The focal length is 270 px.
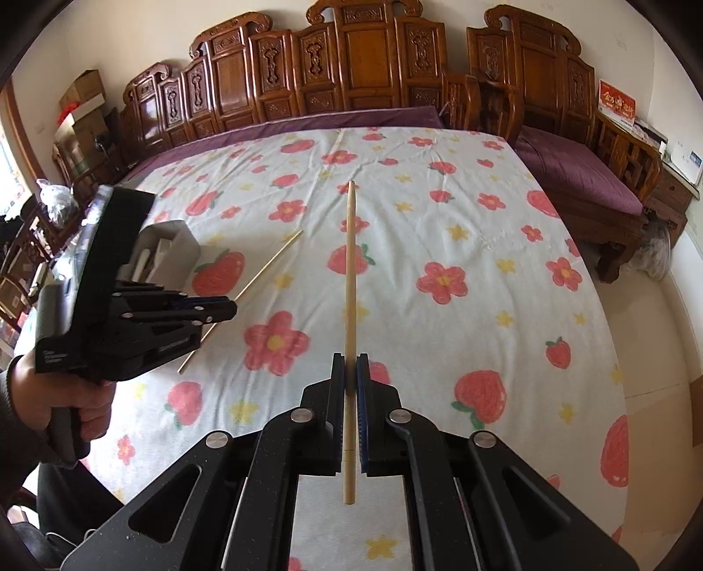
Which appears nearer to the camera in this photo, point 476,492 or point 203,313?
point 476,492

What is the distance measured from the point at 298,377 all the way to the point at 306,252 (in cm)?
15.4

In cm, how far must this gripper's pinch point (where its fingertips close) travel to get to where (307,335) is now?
13.0

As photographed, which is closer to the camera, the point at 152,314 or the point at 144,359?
the point at 144,359

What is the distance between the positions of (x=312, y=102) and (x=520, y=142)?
0.92m

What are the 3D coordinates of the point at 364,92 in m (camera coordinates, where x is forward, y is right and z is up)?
(0.960, 0.064, 0.912)

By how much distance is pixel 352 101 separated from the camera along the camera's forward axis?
998 mm

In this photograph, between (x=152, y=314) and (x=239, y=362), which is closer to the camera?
(x=152, y=314)

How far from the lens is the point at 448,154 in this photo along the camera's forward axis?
1.460 ft

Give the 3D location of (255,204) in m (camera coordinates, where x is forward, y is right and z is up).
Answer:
(0.402, -0.152, 0.148)

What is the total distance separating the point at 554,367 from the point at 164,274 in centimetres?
44.3

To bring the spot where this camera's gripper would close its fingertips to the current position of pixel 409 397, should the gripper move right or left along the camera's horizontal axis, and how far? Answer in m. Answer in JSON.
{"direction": "right", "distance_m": 0.048}

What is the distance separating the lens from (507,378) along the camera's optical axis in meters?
0.20

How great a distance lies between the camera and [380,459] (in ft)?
0.22

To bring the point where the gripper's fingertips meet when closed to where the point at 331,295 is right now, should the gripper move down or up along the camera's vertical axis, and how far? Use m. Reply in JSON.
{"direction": "up", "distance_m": 0.037}

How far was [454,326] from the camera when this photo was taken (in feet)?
0.79

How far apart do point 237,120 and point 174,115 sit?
1.630 ft

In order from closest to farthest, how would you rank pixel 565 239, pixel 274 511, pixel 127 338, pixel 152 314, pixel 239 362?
1. pixel 274 511
2. pixel 127 338
3. pixel 152 314
4. pixel 239 362
5. pixel 565 239

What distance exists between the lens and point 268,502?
0.152 feet

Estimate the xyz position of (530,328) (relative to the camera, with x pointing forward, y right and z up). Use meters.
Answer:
(0.226, 0.180, -0.032)

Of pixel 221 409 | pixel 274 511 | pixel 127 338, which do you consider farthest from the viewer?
pixel 221 409

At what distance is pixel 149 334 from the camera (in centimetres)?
12.2

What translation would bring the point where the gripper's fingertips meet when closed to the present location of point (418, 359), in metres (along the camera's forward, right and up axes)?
(0.097, 0.058, -0.018)

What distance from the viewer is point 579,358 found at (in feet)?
0.64

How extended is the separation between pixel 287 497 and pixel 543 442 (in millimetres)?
223

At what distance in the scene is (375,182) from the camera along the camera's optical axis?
0.40 metres

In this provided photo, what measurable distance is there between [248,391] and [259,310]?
88 mm
